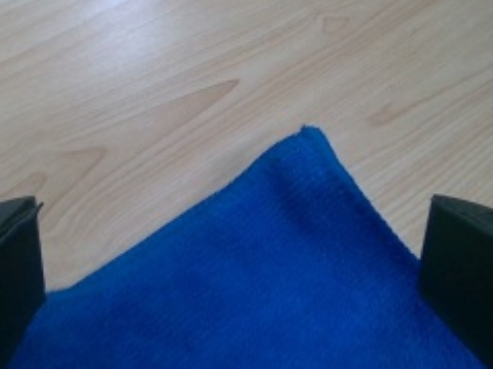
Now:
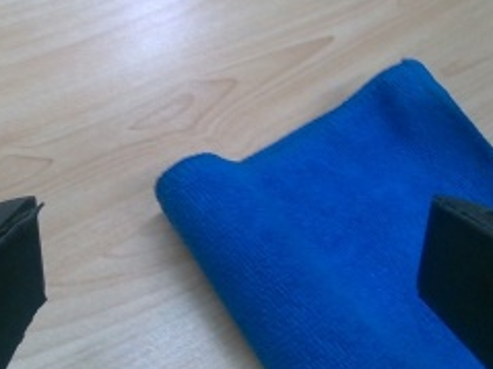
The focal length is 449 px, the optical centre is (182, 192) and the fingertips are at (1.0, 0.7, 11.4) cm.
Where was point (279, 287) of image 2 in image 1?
out of view
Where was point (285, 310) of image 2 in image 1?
out of view
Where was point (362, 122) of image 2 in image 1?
[252, 211]
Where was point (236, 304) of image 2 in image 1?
out of view
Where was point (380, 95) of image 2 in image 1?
[274, 176]
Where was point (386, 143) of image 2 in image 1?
[284, 237]
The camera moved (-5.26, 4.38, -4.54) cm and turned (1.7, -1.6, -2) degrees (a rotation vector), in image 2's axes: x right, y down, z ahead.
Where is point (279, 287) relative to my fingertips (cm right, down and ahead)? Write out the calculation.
Match in image 1: out of view, so can't triangulate
Depth ≈ 14.0 cm
Right of the camera = (x - centre x) × depth / focal length = (279 - 182) × 14.0 / 449 = 3.0 cm
Down from the camera = (y - centre y) × depth / focal length = (287 - 192) × 14.0 / 449 = 3.0 cm
Offset = (right, down, depth) - fingertips = (3.0, 3.0, 14.0) - (1.0, 0.7, 11.4) = (2.0, 2.3, 2.6) cm
Would the fingertips close on that exact spot? no
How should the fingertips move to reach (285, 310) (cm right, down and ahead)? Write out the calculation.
Match in image 1: out of view, so can't triangulate
Depth ≈ 13.7 cm
Right of the camera = (x - centre x) × depth / focal length = (285 - 182) × 13.7 / 449 = 3.1 cm
Down from the camera = (y - centre y) × depth / focal length = (310 - 192) × 13.7 / 449 = 3.6 cm
Offset = (right, down, depth) - fingertips = (3.1, 3.6, 13.7) - (1.0, 0.7, 11.4) = (2.1, 2.9, 2.3) cm
Would the fingertips close on that exact spot? no
